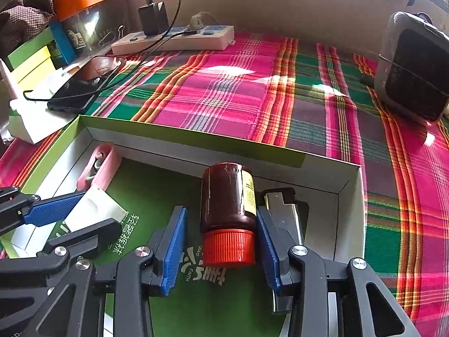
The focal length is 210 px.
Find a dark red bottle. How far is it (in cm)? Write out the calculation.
Pixel: (228, 193)
Edges: (201, 215), (255, 215)
Apparent span = 255 - 201 = 54 px
True span ≈ 2.8 cm
Distance = focal length · true span / apparent span = 210 · 2.8 / 54 = 10.9 cm
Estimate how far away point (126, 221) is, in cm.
13.3
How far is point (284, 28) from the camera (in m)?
0.356
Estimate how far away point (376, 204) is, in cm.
12.3
